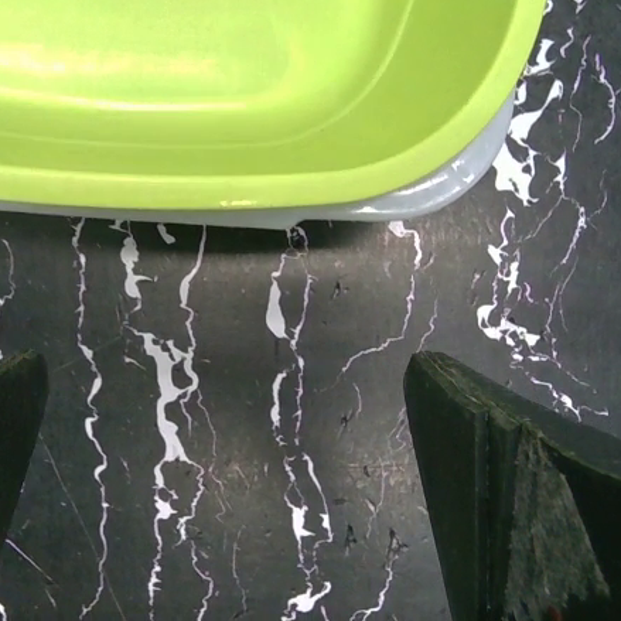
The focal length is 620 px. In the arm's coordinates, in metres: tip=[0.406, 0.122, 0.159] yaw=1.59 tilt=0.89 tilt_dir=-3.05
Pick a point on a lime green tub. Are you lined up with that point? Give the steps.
Lime green tub: at (118, 81)
Where the gripper would land if it went straight down: (261, 332)
Gap right in the picture ≈ -0.045 m
Gap up in the picture ≈ 0.093 m
Picture right, in the arm's axes = (cos(yaw), sin(yaw)) = (cos(1.59), sin(1.59)) = (-0.019, 1.000)
Picture up, in the arm's axes = (-sin(yaw), cos(yaw)) = (-1.000, -0.019)
Move = gap right * picture right + gap up * picture up = -0.045 * (-0.019, 1.000) + 0.093 * (-1.000, -0.019) = (-0.092, -0.047) m
New position = tip + move = (0.406, 0.122) + (-0.092, -0.047) = (0.314, 0.075) m
Length of the move = sqrt((-0.092)^2 + (-0.047)^2) = 0.103 m
Lined up (within 0.02 m)? 0.103 >= 0.02, so no
